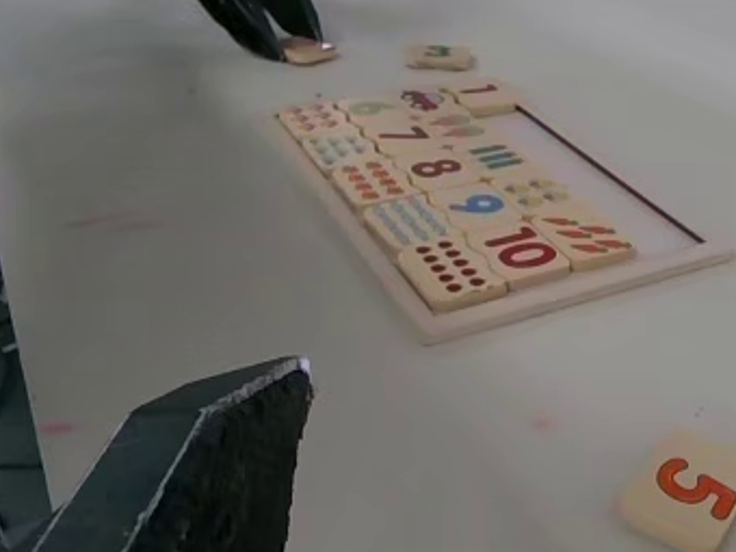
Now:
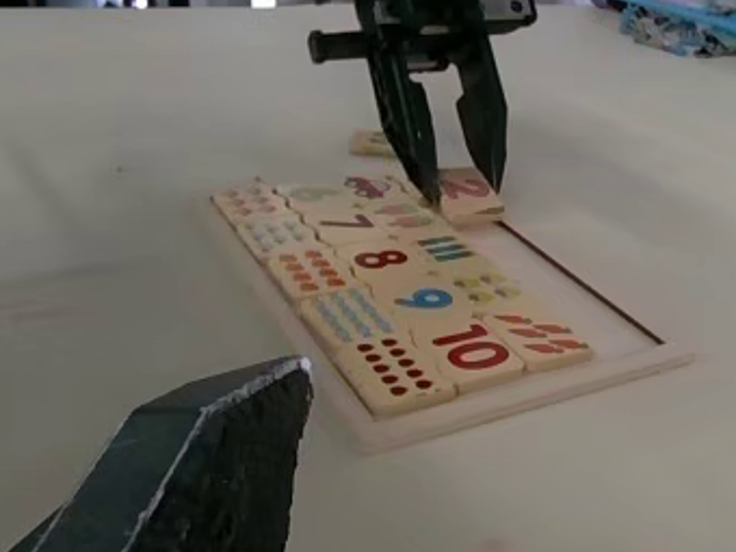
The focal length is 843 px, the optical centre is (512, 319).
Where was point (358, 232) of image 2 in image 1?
[414, 143]
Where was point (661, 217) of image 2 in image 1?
[707, 122]
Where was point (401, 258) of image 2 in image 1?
[455, 167]
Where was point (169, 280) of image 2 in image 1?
[243, 193]
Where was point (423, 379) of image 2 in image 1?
[476, 278]
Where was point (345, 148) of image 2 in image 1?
[401, 62]
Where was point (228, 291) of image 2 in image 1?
[296, 202]
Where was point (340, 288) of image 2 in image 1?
[399, 196]
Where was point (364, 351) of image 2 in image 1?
[422, 253]
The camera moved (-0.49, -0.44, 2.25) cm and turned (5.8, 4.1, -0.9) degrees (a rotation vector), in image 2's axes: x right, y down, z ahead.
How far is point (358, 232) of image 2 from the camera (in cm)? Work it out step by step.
In image 1: (414, 143)
Lens distortion: small
Without the rotation = (414, 143) rotated by (-5.8, -4.1, 0.9) degrees = (356, 227)
Parallax in y = 227 - 232 = -5 px, too small to triangulate
Depth by eye ≈ 36.3 cm
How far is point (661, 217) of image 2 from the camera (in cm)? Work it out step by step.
In image 1: (707, 122)
Lens distortion: small
Without the rotation = (707, 122) rotated by (-5.8, -4.1, 0.9) degrees = (644, 215)
Parallax in x = 644 - 661 = -17 px
Pixels from centre = 644 - 512 = 132 px
Depth = (focal length * move right - pixels from centre * move ahead) / parallax = (843 * (-0.49) - 132 * 2.25) / (-17) = (-413.07 - 297) / (-17) = -710.07 / (-17) = 41.8 cm
